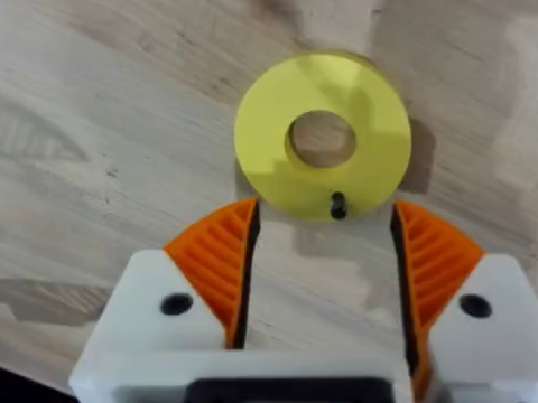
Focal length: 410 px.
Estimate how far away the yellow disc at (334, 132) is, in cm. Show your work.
Physical size ≈ 8.8 cm
Edge pixels: (237, 153), (407, 118)
Size in pixels = √((407 − 237)² + (153 − 118)²) = 174 px
Depth = focal length × physical size / size in pixels = 410 × 8.8 / 174 = 20.7 cm
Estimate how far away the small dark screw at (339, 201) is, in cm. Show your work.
Physical size ≈ 1.5 cm
Edge pixels: (339, 191), (339, 219)
Size in pixels = 219 − 191 = 28 px
Depth = focal length × physical size / size in pixels = 410 × 1.5 / 28 = 22.0 cm
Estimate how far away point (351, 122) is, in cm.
20.1
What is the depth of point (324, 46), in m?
0.201
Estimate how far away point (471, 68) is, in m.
0.198
